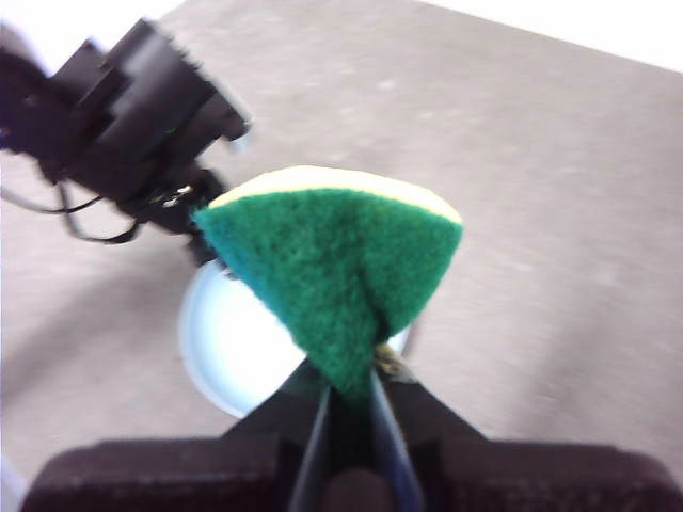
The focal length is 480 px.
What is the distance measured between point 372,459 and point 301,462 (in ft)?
0.121

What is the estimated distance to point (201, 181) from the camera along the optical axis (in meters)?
0.388

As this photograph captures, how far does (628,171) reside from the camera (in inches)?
20.59

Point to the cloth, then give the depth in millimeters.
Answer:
(335, 268), 94 millimeters

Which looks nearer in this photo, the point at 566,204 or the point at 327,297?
the point at 327,297

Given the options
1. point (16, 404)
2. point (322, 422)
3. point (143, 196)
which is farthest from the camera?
point (16, 404)

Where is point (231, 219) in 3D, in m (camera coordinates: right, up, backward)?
(-0.023, 0.007, -0.091)

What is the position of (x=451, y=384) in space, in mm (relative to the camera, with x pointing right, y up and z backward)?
(87, -111, -409)

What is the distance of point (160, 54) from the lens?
30.0 centimetres

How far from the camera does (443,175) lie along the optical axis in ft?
1.797

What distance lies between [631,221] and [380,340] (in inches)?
18.57

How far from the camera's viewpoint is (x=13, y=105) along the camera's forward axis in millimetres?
280

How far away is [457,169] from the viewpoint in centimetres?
55.1

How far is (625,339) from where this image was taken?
41.7cm

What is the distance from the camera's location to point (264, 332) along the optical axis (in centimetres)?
45.4

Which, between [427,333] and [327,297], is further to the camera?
[427,333]

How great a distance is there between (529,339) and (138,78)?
36.6 centimetres

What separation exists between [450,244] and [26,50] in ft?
1.010
